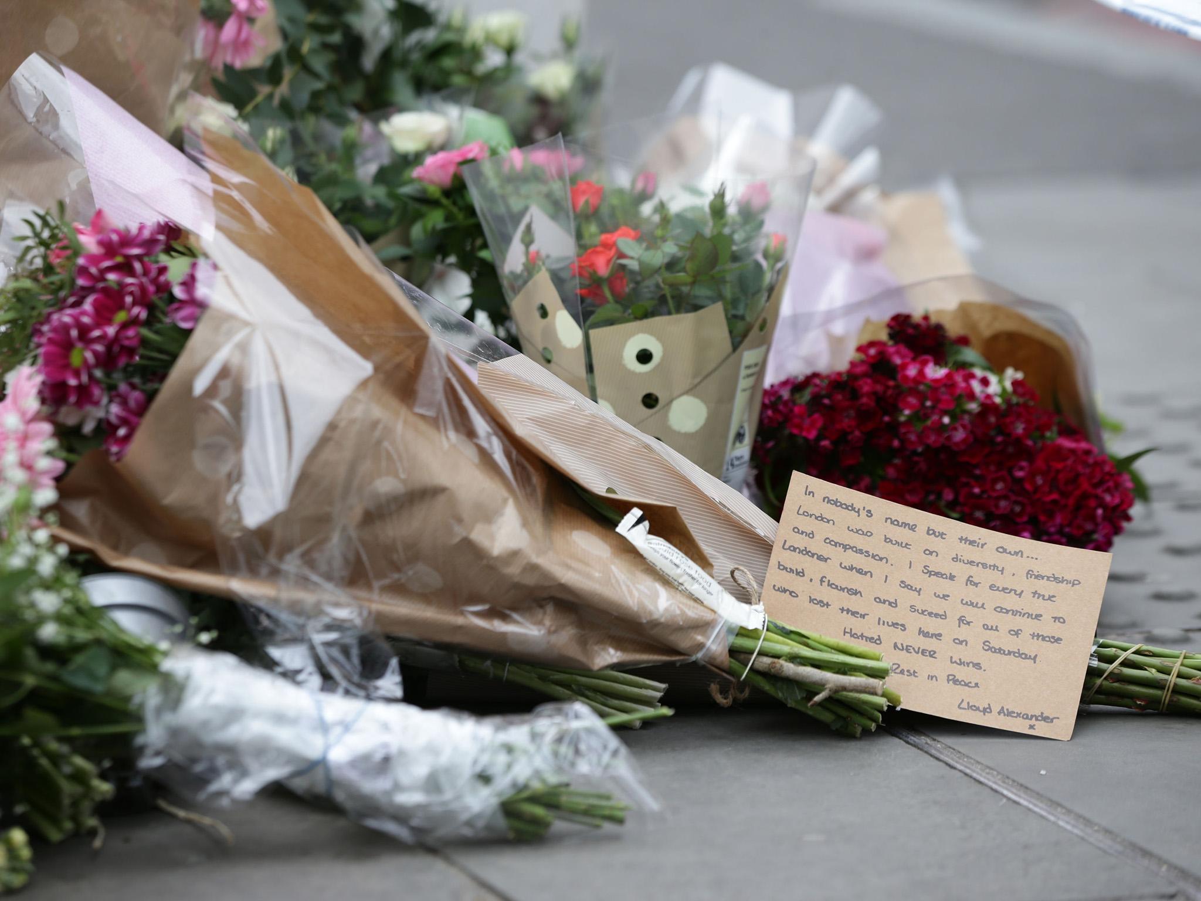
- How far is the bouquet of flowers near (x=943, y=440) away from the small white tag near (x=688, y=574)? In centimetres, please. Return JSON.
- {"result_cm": 22.4}
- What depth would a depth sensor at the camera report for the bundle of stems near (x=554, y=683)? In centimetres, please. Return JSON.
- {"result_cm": 83.1}
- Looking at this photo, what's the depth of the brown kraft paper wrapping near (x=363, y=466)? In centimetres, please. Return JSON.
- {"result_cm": 76.3}
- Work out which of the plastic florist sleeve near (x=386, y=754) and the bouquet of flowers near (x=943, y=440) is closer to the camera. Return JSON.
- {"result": "plastic florist sleeve"}
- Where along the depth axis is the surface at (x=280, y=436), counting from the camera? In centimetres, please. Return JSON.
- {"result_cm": 74.9}
